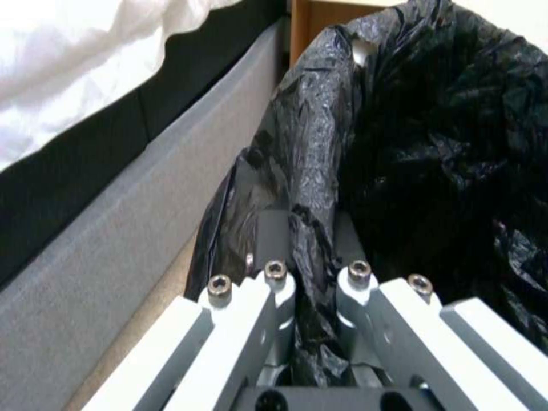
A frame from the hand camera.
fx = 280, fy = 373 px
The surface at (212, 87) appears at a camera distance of 66.8 cm.
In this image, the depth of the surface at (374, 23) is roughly 14.9 cm.
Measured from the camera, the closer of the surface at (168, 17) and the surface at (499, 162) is the surface at (499, 162).
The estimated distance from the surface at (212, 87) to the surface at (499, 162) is 60.1 cm.
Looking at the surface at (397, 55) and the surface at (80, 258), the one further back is the surface at (80, 258).
